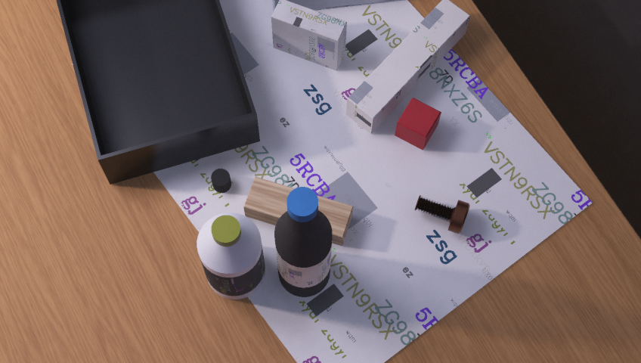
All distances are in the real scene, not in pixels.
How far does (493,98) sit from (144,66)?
43.8 centimetres

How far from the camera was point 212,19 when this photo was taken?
1297mm

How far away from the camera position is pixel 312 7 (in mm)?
1301

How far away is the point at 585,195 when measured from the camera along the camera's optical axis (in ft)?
3.983

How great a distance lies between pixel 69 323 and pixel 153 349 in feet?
0.333

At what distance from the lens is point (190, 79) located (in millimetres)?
1264

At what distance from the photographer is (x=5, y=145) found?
1.234m

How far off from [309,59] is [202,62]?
0.442 feet

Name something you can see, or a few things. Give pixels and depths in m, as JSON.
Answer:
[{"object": "box", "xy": [308, 34], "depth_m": 1.217}, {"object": "bolt", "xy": [446, 212], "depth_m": 1.177}]

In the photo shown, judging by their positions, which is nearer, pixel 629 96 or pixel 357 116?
pixel 357 116

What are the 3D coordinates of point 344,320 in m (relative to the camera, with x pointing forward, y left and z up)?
(1.155, -0.027, -0.158)

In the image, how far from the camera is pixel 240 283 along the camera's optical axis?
1109 mm

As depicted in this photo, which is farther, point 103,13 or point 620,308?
point 103,13

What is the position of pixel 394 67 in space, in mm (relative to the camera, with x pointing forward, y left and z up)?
(1225, -90, 137)

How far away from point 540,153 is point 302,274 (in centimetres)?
35.1

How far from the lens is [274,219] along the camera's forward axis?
3.863ft

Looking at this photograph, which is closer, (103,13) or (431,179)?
(431,179)

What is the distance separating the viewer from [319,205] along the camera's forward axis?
1.171 metres
